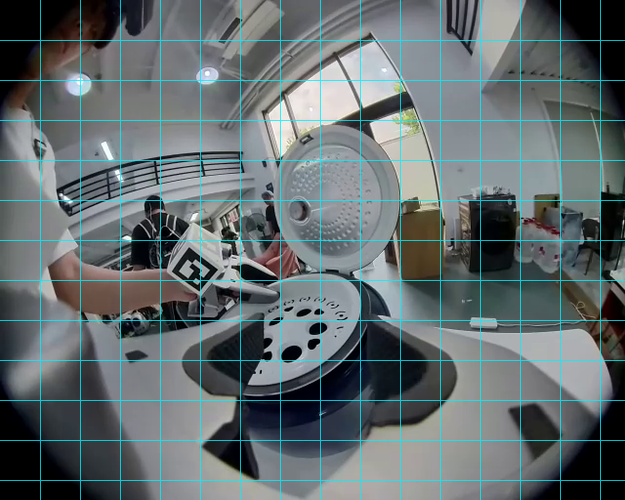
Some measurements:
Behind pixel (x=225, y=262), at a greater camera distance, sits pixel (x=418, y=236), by 1.18 m.
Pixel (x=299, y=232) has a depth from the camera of 0.33 m.
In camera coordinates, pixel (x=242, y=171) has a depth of 4.19 m.
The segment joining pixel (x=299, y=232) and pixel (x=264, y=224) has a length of 3.76 m.
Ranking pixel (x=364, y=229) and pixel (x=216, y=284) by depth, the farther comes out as pixel (x=364, y=229).
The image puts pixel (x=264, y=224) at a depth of 3.82 m.
